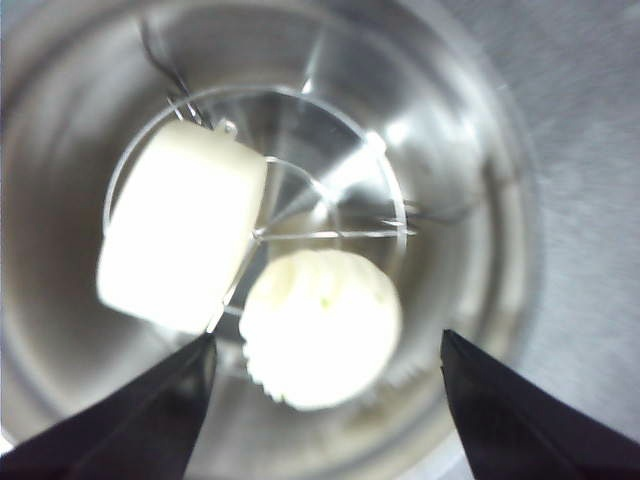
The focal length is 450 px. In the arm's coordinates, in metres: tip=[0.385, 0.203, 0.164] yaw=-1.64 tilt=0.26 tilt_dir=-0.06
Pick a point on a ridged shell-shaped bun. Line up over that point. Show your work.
Ridged shell-shaped bun: pixel (322, 328)
Spot straight below the gripper: (330, 331)
Error right in the picture: about -0.002 m
Error up in the picture: about 0.001 m
Picture right, in the arm's axes = (cos(yaw), sin(yaw)) = (cos(-1.64), sin(-1.64)) = (-0.069, -0.998)
Picture up, in the arm's axes = (-sin(yaw), cos(yaw)) = (0.998, -0.069)
Move = error right * picture right + error up * picture up = -0.002 * (-0.069, -0.998) + 0.001 * (0.998, -0.069) = (0.001, 0.002) m
Goal = tip + move = (0.385, 0.203) + (0.001, 0.002) = (0.386, 0.205) m
Distance to move = sqrt(0.001^2 + 0.002^2) = 0.002 m
Lined up already (within 0.02 m)? 0.002 < 0.02, so yes
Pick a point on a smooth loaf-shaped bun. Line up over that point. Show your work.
Smooth loaf-shaped bun: pixel (180, 240)
Spot straight below the gripper: (330, 331)
Error right in the picture: about -0.044 m
Error up in the picture: about 0.028 m
Picture right, in the arm's axes = (cos(yaw), sin(yaw)) = (cos(-1.64), sin(-1.64)) = (-0.069, -0.998)
Picture up, in the arm's axes = (-sin(yaw), cos(yaw)) = (0.998, -0.069)
Move = error right * picture right + error up * picture up = -0.044 * (-0.069, -0.998) + 0.028 * (0.998, -0.069) = (0.031, 0.042) m
Goal = tip + move = (0.385, 0.203) + (0.031, 0.042) = (0.416, 0.245) m
Distance to move = sqrt(0.031^2 + 0.042^2) = 0.052 m
Lined up already (within 0.02 m)? 0.052 >= 0.02, so no
